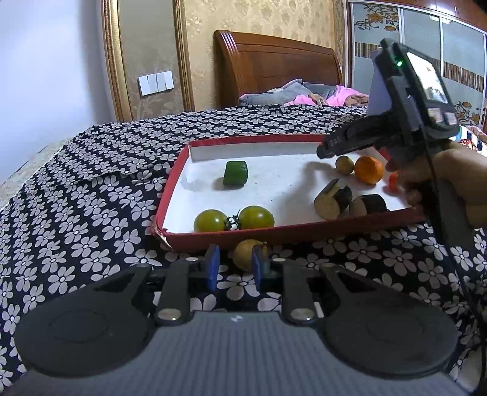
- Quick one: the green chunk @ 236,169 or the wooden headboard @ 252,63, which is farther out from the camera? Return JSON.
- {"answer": "wooden headboard"}
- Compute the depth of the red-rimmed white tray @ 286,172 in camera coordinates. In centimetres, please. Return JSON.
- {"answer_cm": 31.5}
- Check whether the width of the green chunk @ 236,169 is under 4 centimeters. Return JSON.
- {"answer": true}
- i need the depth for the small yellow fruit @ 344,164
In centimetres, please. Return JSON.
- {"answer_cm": 29.4}
